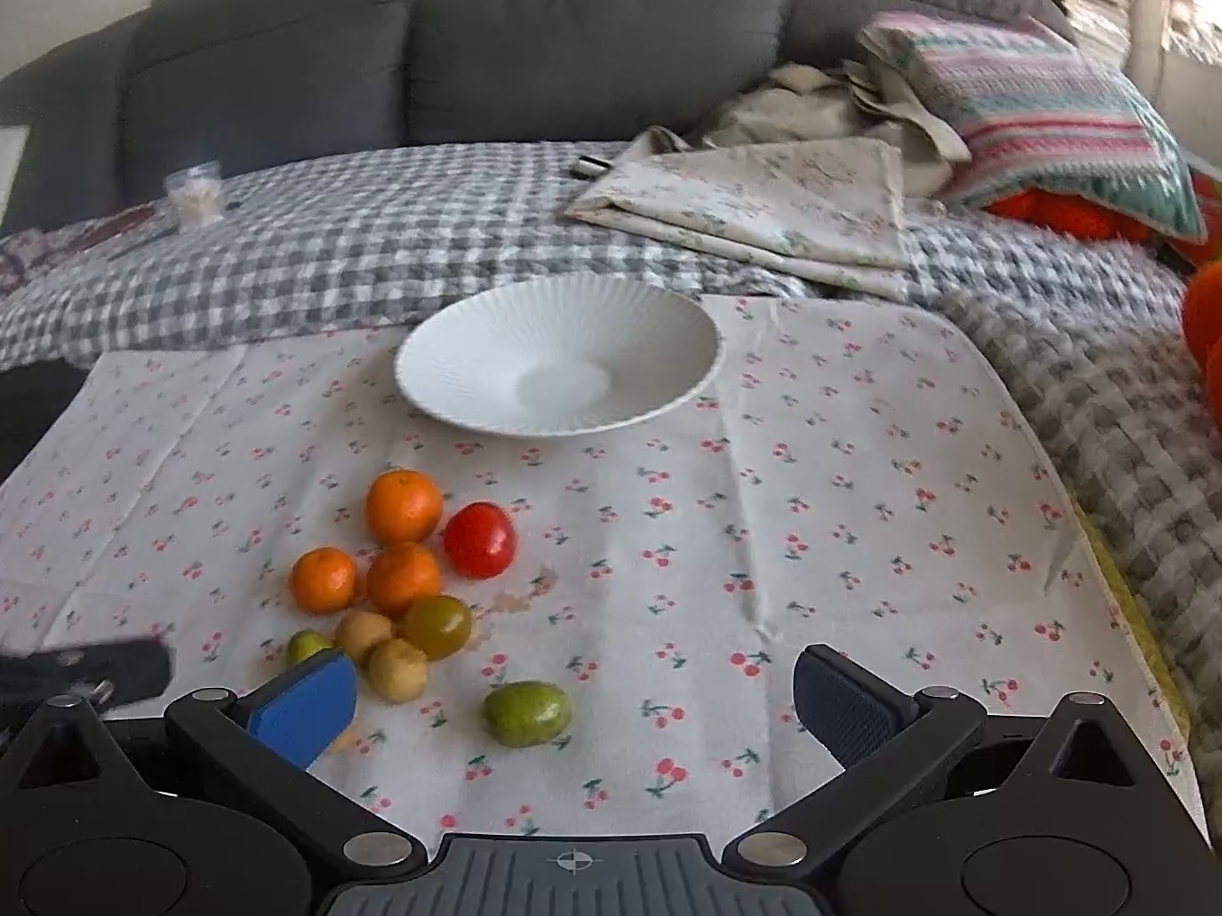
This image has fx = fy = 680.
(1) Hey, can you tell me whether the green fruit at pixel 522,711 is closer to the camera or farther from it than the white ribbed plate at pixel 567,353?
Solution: closer
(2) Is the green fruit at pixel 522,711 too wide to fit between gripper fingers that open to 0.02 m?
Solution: yes
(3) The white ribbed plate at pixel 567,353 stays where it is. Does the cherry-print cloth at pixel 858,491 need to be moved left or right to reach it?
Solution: left
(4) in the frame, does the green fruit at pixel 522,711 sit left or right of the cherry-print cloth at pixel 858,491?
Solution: left
